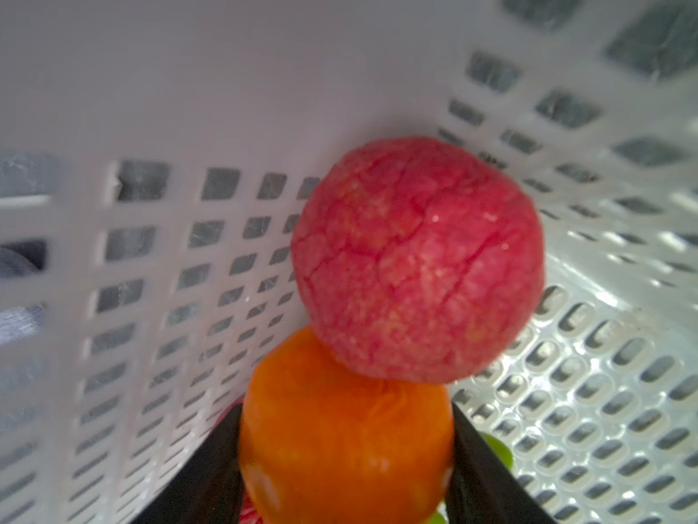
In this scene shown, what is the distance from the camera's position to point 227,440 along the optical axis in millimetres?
80

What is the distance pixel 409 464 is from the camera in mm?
72

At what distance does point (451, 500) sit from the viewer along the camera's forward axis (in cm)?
8.9

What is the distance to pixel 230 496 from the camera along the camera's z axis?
8.4 cm

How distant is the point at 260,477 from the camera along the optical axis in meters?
0.07

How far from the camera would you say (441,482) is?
0.08 metres

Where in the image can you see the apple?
(416, 258)
